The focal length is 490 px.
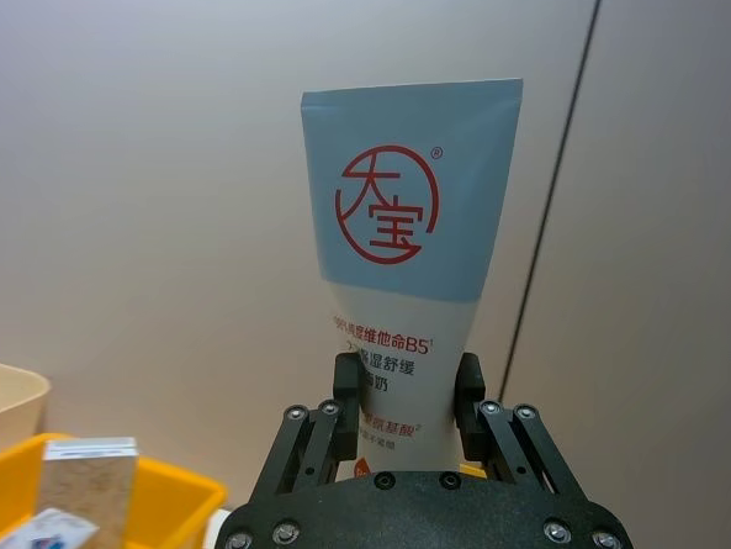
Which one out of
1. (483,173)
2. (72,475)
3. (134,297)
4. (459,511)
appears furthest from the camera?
(134,297)

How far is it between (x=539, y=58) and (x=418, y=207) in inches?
14.64

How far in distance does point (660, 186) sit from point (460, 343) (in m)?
0.376

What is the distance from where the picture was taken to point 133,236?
0.505 m

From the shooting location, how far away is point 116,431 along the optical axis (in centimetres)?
52.0

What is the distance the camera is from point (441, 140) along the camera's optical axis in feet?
0.463

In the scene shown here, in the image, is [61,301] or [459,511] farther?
[61,301]

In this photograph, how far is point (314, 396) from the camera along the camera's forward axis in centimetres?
48.4

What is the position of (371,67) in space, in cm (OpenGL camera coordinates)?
(0.6, 19.8, -46.2)

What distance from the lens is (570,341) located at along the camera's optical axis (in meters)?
0.446

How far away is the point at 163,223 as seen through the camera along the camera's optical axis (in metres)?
0.500

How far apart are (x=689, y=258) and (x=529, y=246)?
0.142 meters

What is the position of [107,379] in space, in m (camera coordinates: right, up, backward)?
(-0.274, -0.111, -0.518)

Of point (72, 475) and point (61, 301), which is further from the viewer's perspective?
point (61, 301)

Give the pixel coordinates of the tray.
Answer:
(179, 520)

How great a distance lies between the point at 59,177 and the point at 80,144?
0.136ft

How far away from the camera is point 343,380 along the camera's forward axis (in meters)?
0.155

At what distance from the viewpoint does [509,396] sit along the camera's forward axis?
17.95 inches
